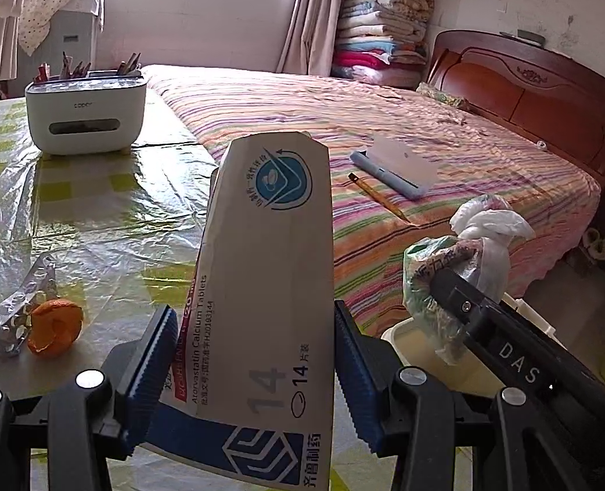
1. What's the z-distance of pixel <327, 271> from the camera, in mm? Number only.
110
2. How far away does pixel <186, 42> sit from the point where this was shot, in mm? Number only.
2304
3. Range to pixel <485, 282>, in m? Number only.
0.185
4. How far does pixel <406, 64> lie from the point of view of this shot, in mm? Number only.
2415
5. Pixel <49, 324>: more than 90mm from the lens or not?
Yes.
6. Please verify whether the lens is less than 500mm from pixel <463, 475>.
Yes.
